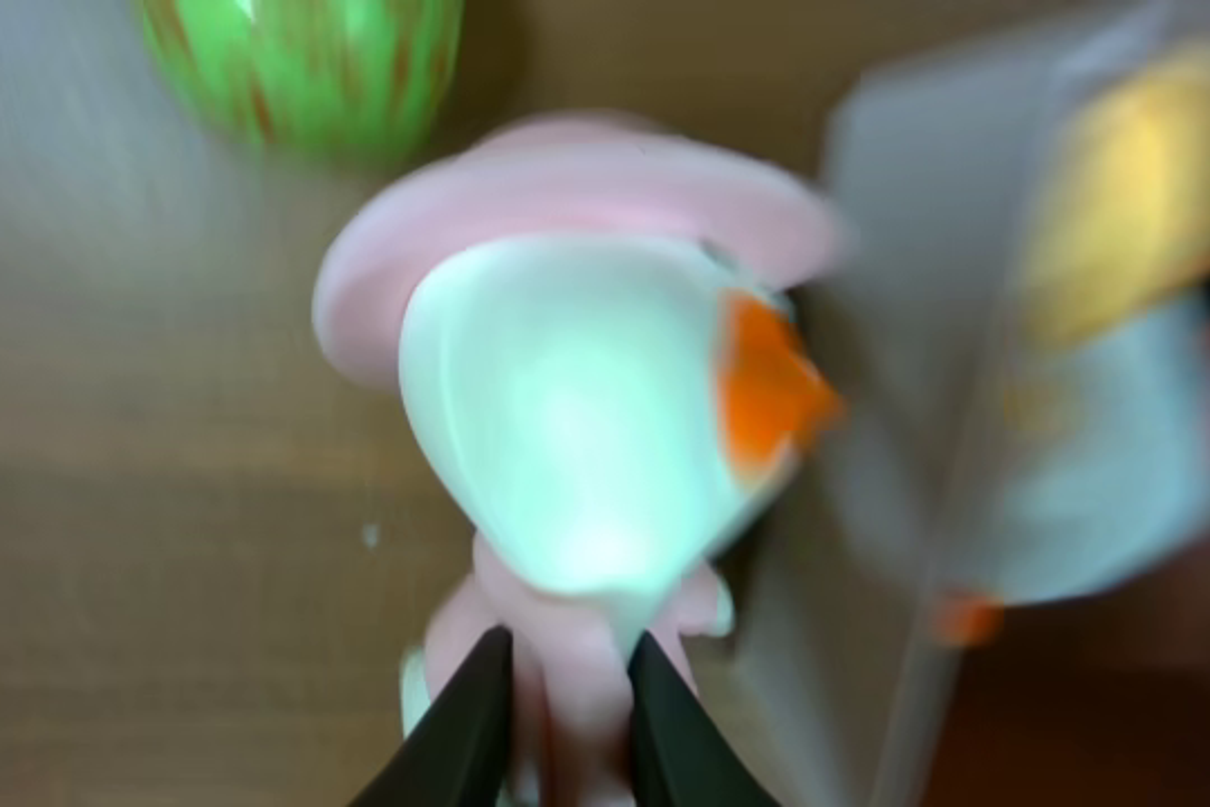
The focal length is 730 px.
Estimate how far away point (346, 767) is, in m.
0.25
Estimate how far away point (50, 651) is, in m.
0.23
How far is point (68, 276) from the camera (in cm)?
19.6
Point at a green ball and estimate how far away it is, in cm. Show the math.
Location: (317, 75)
Edge pixels: (169, 79), (449, 79)
Size in pixels = 449 - 169 = 280 px
Actual size ≈ 5.5 cm
Distance from the camera = focal length · actual size / size in pixels = 730 · 5.5 / 280 = 14.3 cm
